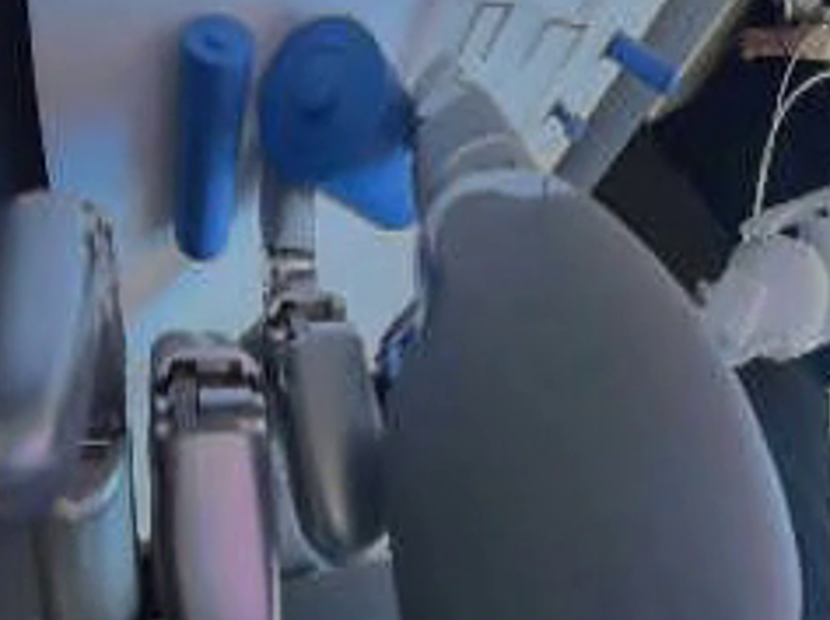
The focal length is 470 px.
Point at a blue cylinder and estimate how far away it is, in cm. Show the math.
Location: (208, 124)
Opposite edges: (192, 256), (219, 16)
Size in the image = sqrt((219 - 192)^2 + (256 - 16)^2) = 242 px
Actual size ≈ 4.7 cm
Depth = focal length * actual size / size in the image = 470 * 4.7 / 242 = 9.1 cm
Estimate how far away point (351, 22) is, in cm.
10.9
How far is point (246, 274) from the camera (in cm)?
15.9
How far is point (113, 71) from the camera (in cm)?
7.8
